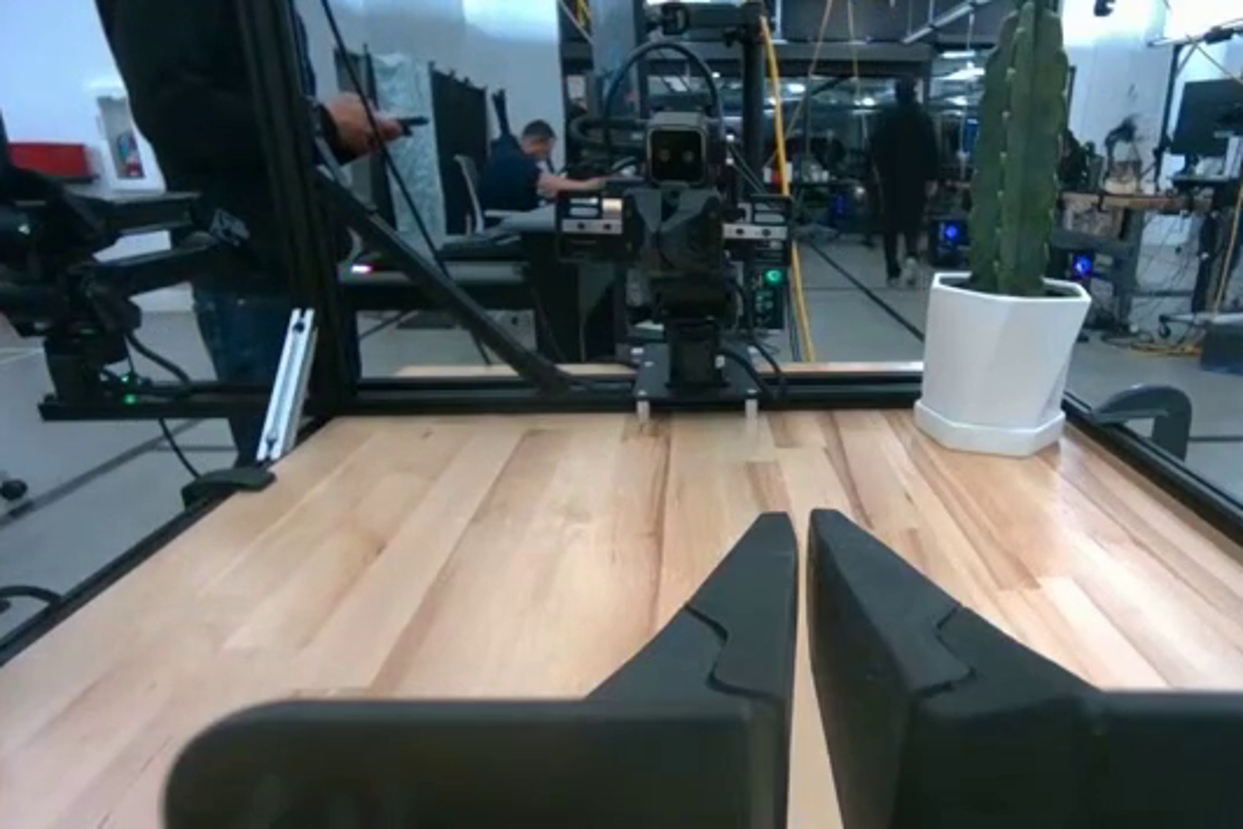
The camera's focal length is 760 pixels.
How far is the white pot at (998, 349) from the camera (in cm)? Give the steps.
Physical size ≈ 13.4 cm
Edges: (992, 451), (1010, 298)
Size in the image = sqrt((1010 - 992)^2 + (451 - 298)^2) = 154 px
Distance = focal length * physical size / size in the image = 760 * 13.4 / 154 = 66.1 cm
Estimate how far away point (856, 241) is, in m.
6.483
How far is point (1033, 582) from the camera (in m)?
0.463
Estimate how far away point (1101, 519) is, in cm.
54.0
